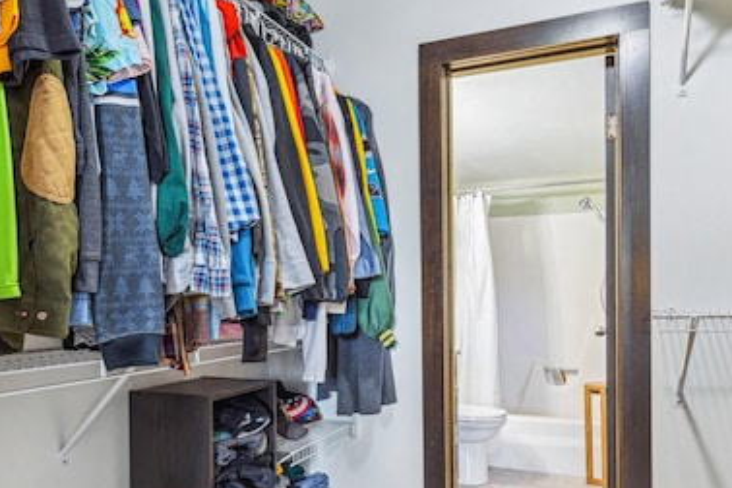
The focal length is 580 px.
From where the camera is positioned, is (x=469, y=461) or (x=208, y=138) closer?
(x=208, y=138)

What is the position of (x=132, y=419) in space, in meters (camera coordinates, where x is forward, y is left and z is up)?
(1.61, 0.65, -0.49)

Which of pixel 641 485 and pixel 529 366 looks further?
pixel 529 366

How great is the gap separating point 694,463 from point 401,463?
3.20 feet

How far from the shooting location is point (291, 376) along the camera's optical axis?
7.49ft

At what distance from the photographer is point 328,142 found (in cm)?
179

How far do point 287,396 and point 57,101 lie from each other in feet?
4.68

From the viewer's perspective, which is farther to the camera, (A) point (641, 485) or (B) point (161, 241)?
(A) point (641, 485)

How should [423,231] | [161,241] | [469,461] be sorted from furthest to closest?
1. [469,461]
2. [423,231]
3. [161,241]

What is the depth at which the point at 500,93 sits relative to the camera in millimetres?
2777

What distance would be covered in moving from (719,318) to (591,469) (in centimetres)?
198

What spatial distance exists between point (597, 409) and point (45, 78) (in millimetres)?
3601

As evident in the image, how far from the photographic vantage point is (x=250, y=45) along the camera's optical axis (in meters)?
1.56

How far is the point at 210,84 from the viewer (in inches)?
50.7

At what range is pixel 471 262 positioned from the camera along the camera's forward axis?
13.8 feet

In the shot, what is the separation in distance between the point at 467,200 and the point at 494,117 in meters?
1.21

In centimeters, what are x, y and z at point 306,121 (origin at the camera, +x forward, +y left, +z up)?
(166, 16, 33)

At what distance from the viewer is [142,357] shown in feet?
3.40

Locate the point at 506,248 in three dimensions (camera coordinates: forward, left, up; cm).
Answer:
(454, -112, -5)

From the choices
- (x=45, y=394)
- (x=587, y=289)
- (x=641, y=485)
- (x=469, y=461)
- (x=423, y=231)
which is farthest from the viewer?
(x=587, y=289)

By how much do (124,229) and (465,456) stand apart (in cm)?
284

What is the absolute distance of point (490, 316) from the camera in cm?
417

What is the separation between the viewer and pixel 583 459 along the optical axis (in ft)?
11.2
